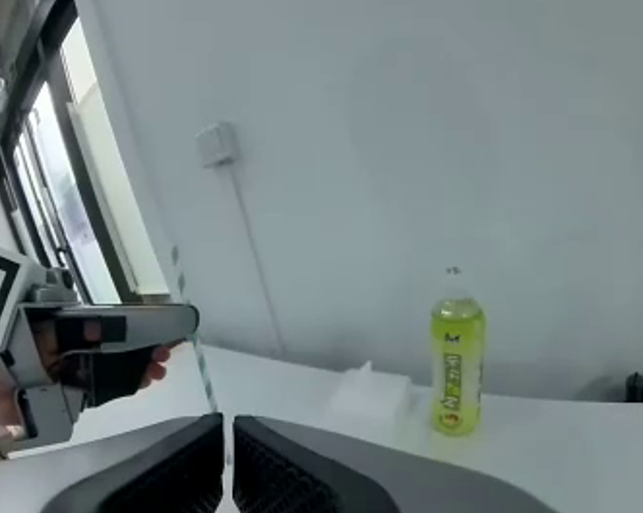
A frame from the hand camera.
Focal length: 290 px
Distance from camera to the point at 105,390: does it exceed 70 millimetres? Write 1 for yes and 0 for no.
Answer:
1
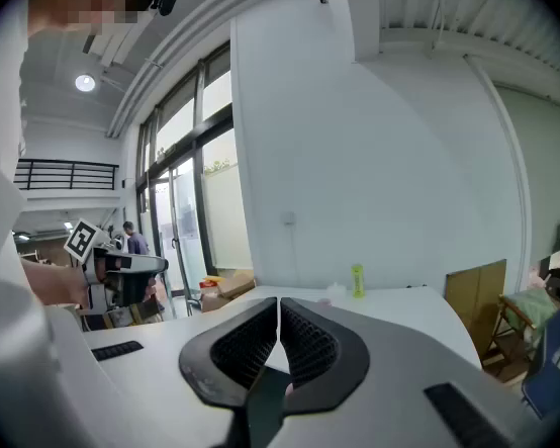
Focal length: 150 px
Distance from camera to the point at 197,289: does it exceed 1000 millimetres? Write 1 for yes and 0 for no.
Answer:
1
